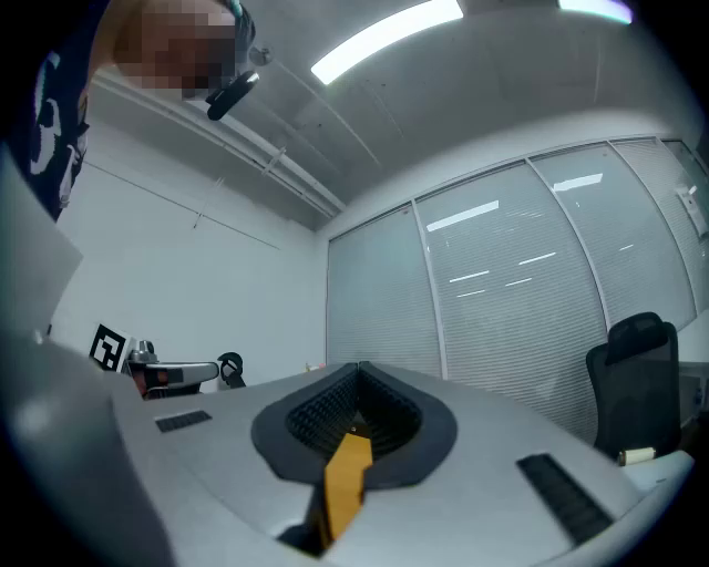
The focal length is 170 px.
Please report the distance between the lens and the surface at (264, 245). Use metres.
In this image, the depth of the surface at (264, 245) is roughly 1.566 metres.
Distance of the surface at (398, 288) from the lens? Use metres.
Along the camera's viewing axis, the surface at (398, 288) is 1.296 metres out.
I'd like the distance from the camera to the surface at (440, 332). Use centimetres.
From the lens, the surface at (440, 332) is about 101.0 centimetres away.
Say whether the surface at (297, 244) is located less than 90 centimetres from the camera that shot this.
No.
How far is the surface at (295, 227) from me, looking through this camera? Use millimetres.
From the viewpoint of this photo, the surface at (295, 227) is 1960 millimetres away.
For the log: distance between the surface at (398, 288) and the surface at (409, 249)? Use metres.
The surface at (398, 288) and the surface at (409, 249) are 0.334 metres apart.
